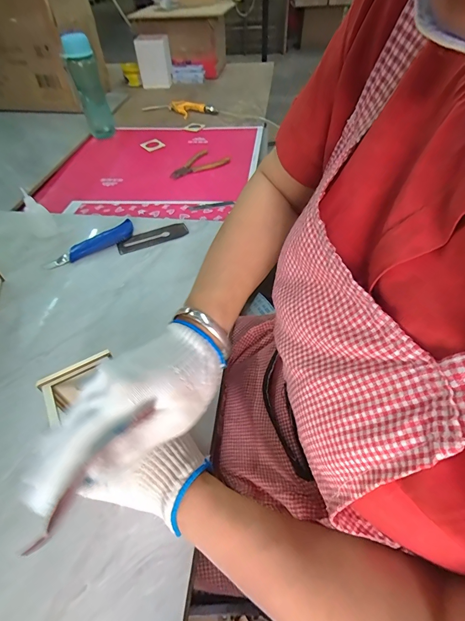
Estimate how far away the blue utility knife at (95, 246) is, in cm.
57.7
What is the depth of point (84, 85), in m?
0.846
